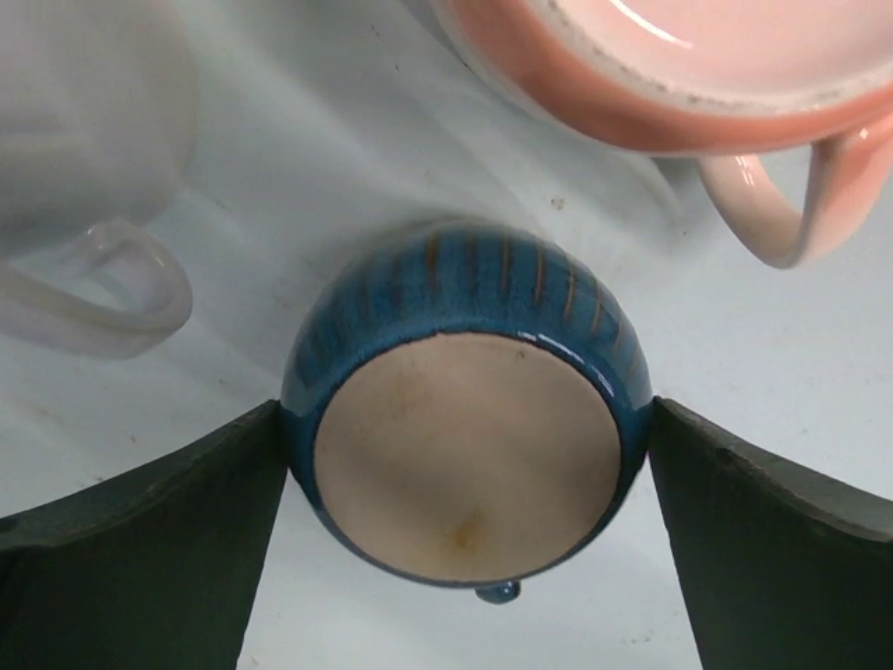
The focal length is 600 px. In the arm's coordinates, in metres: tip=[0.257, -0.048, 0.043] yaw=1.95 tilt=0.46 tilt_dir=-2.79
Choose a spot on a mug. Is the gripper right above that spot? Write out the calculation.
Mug: pixel (469, 391)
Where the gripper would land: (469, 412)
Error right in the image ≈ 0.001 m
Error up in the image ≈ 0.021 m
Image right, in the arm's axes = (cos(yaw), sin(yaw)) = (cos(1.95), sin(1.95)) = (-0.370, 0.929)
Image up, in the arm's axes = (-sin(yaw), cos(yaw)) = (-0.929, -0.370)
Move = error right × image right + error up × image up = 0.001 × (-0.370, 0.929) + 0.021 × (-0.929, -0.370) = (-0.020, -0.007) m
Goal = tip + move = (0.257, -0.048) + (-0.020, -0.007) = (0.237, -0.055) m
Length of the move = √((-0.020)² + (-0.007)²) = 0.021 m
Lined up (within 0.02 m)? 0.021 ≥ 0.02, so no
